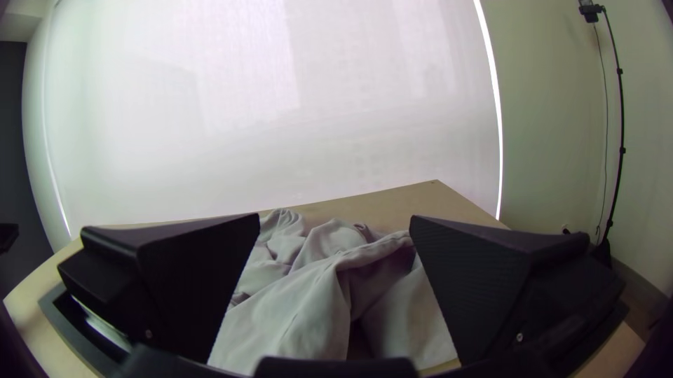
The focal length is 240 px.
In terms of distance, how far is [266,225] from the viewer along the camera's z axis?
0.404m

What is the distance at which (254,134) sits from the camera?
56.5 cm

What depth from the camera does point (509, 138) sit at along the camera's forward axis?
2.036 ft

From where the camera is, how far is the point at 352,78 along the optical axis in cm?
55.8

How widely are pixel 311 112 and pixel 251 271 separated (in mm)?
409

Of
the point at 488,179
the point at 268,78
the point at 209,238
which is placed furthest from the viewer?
the point at 488,179

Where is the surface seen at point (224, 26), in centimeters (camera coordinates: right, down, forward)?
(-28.9, -34.8, 51.2)

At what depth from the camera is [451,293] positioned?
6.6 cm

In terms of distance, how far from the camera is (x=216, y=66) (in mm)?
530

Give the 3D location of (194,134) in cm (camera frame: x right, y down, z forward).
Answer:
(-37.0, -6.6, 55.5)

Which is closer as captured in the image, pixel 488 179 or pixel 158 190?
pixel 158 190

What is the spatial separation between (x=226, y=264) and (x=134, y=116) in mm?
747

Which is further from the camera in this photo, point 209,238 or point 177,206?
point 177,206

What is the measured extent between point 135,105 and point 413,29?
0.827m

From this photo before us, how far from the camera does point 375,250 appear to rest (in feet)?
0.650

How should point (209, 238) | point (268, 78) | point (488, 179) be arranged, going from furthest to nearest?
point (488, 179) > point (268, 78) > point (209, 238)

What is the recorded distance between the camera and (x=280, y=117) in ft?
1.848

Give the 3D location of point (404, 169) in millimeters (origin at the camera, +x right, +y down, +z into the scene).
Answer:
(176, 24, 600)

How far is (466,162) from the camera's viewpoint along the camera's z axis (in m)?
0.618

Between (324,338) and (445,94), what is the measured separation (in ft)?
2.030

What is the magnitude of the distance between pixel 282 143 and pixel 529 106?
80.3 cm

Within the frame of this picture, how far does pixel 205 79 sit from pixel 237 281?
59.8 centimetres

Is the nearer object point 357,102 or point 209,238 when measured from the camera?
point 209,238
